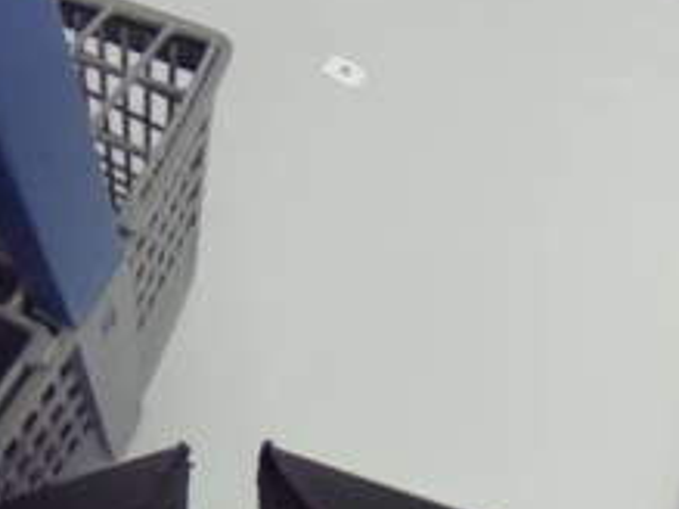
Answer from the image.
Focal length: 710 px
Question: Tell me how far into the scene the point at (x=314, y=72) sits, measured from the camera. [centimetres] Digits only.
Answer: 32.9

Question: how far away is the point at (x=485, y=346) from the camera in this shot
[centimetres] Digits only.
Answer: 27.6

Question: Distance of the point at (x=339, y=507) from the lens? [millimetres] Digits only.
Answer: 72

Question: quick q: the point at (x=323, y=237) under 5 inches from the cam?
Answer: no

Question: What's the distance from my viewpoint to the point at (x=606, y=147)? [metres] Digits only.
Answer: 0.348

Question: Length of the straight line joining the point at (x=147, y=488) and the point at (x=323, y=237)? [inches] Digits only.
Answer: 8.3

